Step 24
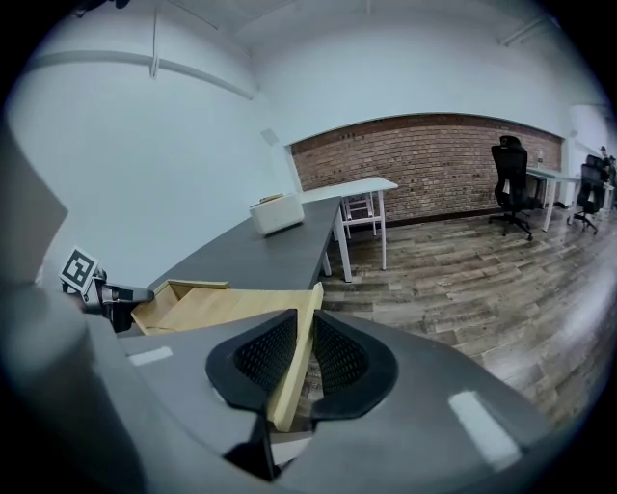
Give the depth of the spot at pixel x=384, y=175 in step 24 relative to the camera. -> Approx. 159.5 centimeters.
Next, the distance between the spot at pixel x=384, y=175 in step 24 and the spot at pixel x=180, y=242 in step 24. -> Approx. 206.4 centimeters.
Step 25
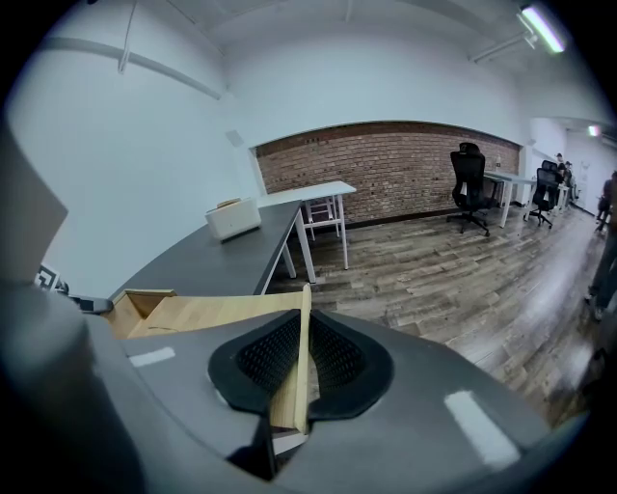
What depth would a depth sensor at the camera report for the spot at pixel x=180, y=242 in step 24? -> Approx. 63.7 centimeters.
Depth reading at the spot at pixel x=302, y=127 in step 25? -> Approx. 142.0 centimeters.
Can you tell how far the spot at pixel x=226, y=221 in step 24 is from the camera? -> Approx. 94.7 centimeters.
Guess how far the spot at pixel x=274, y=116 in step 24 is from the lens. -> Approx. 144.0 centimeters.
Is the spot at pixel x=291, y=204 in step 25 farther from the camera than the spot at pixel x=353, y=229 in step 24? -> No.
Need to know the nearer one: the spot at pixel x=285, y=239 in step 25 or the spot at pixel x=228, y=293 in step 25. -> The spot at pixel x=228, y=293 in step 25.
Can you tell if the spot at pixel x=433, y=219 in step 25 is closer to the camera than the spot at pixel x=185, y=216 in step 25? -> No.
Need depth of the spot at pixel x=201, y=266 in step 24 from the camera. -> Approx. 48.9 centimeters.
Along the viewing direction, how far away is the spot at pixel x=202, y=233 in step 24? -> Approx. 77.4 centimeters.
